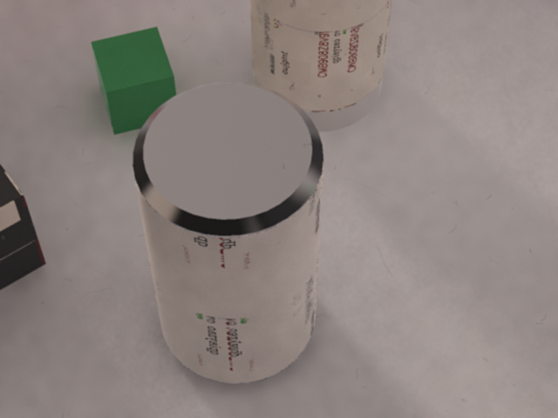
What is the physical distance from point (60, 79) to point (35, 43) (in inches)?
1.11

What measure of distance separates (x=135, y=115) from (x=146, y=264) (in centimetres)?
7.6

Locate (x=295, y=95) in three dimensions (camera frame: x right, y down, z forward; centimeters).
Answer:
(0.7, -5.2, 54.0)

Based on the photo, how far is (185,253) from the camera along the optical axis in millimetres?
403

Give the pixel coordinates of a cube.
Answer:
(133,77)

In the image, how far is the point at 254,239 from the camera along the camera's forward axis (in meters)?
0.39

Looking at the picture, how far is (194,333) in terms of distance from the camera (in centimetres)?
45.3

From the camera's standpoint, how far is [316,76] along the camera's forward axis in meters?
0.53

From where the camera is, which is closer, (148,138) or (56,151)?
(148,138)

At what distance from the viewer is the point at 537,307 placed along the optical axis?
19.95 inches

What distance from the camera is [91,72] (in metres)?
0.58

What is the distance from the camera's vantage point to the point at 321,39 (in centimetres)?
50.5

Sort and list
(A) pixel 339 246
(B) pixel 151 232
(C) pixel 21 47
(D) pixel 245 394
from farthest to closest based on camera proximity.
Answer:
1. (C) pixel 21 47
2. (A) pixel 339 246
3. (D) pixel 245 394
4. (B) pixel 151 232

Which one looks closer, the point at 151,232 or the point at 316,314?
the point at 151,232

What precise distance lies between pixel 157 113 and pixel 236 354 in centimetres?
10.6

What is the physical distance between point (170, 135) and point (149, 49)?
5.93 inches

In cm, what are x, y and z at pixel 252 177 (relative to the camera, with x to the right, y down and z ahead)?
(-0.9, -1.1, 39.6)

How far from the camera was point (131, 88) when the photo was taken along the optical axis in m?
0.54
